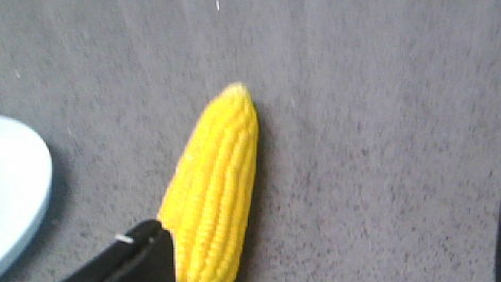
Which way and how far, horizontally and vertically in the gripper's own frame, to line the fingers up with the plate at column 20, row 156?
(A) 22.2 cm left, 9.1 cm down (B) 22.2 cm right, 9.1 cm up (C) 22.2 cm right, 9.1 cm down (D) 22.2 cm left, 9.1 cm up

A

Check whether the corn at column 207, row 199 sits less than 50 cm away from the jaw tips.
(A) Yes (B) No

A

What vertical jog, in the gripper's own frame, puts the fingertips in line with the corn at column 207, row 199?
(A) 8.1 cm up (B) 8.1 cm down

B

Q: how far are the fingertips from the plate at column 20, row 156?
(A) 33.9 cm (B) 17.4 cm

A

